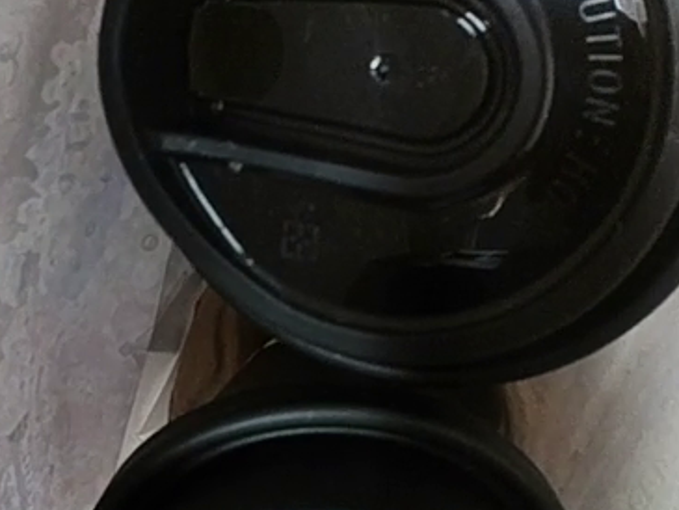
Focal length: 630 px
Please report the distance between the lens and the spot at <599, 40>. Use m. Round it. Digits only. 0.07
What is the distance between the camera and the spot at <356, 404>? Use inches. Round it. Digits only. 3
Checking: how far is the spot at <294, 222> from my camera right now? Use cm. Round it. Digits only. 8
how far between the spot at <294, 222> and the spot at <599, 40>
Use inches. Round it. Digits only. 2
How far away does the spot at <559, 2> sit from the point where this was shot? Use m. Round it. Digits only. 0.07
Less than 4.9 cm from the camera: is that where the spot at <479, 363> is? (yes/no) No.
